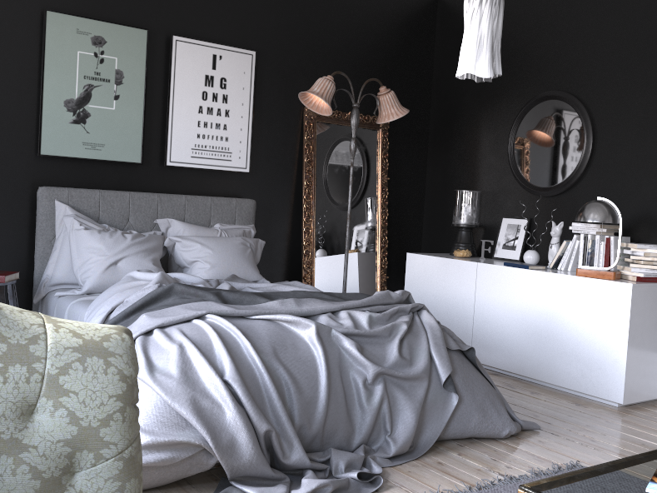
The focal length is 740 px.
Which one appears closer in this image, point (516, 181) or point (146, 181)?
point (146, 181)

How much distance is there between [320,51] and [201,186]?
174 centimetres

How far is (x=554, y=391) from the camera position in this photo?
549cm

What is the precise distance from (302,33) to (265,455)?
14.6 feet

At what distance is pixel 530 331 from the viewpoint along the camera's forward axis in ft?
18.8

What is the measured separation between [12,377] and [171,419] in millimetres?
1627

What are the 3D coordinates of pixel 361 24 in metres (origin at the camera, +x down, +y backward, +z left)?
(-2.14, -7.10, -0.32)

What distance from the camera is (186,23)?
241 inches

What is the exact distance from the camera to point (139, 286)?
4504 mm

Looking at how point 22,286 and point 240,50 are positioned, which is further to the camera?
point 240,50

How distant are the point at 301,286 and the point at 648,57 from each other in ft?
10.5

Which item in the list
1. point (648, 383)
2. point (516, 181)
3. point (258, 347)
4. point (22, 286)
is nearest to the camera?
point (258, 347)

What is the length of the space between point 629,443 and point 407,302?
62.3 inches

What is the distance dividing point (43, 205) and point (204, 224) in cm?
127

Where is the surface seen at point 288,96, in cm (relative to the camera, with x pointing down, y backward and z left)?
(-137, -672, 36)

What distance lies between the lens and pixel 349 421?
3.78 meters

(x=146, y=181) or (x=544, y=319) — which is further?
(x=146, y=181)

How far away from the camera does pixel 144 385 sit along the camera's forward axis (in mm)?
3379

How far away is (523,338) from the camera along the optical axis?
5.78 metres

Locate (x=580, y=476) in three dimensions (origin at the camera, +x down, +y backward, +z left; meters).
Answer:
(0.66, -2.11, -0.73)

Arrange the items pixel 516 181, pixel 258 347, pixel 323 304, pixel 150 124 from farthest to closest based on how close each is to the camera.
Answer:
1. pixel 516 181
2. pixel 150 124
3. pixel 323 304
4. pixel 258 347

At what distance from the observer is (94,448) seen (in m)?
1.77

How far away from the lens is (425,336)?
13.8ft
